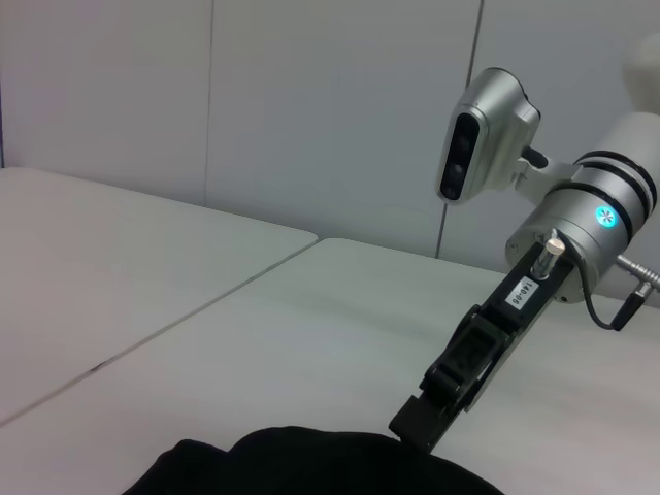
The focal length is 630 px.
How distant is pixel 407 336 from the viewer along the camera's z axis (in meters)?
0.610

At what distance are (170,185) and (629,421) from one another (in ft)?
2.387

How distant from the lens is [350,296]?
27.27 inches

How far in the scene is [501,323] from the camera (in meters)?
0.377

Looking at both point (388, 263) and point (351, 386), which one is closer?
point (351, 386)

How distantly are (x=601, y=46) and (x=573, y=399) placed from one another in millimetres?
421

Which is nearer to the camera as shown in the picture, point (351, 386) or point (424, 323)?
point (351, 386)

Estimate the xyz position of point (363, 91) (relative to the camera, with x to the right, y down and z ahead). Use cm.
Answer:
(5.4, -21.3, 84.1)

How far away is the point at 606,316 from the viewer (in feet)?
2.347

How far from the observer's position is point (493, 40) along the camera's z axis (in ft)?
2.506

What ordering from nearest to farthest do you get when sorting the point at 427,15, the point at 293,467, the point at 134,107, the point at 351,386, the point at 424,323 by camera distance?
the point at 293,467, the point at 351,386, the point at 424,323, the point at 427,15, the point at 134,107

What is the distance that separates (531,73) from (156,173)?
572 mm

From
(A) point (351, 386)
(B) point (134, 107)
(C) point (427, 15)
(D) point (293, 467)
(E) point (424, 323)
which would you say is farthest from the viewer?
(B) point (134, 107)

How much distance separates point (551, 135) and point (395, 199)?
214 mm

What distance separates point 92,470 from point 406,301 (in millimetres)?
399

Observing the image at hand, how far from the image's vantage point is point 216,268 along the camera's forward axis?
72.6 centimetres

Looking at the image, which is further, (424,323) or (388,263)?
(388,263)

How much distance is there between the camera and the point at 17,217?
0.824 metres

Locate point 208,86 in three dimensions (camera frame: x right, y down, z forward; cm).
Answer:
(-16.6, -24.1, 92.1)

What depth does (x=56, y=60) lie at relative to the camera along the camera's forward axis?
99.5cm

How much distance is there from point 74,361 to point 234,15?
1.858 ft

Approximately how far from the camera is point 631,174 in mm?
425

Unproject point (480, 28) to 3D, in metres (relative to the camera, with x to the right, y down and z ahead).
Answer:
(0.190, -0.269, 0.765)
